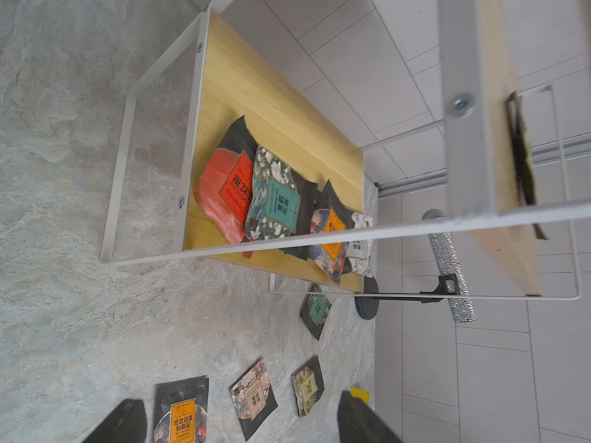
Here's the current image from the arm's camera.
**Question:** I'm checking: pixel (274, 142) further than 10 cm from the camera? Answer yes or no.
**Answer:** Yes

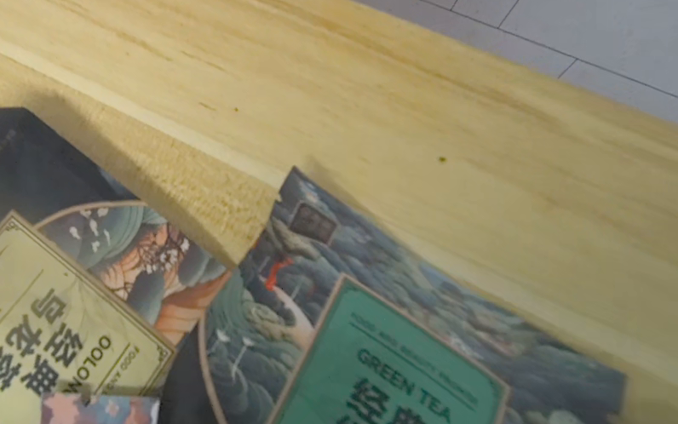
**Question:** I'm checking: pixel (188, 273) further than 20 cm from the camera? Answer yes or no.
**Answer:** No

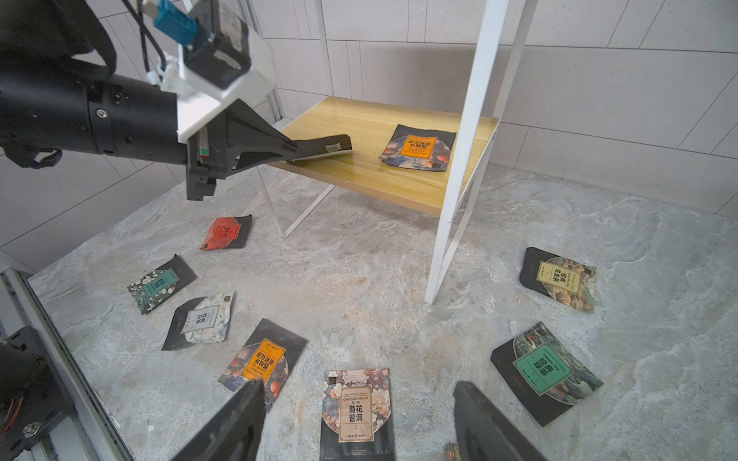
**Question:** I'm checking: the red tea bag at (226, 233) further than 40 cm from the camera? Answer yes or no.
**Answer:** Yes

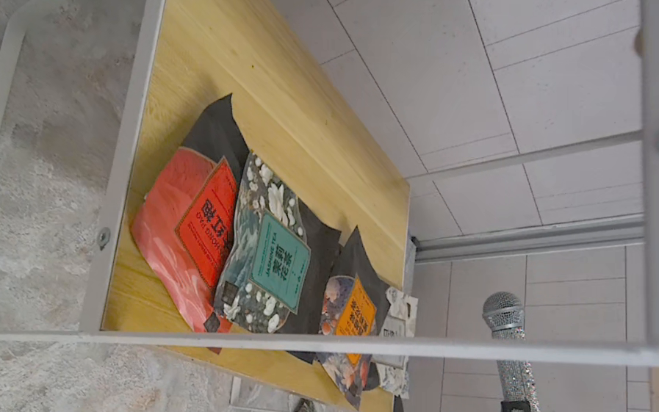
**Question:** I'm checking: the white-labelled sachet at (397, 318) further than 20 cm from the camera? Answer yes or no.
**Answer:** Yes

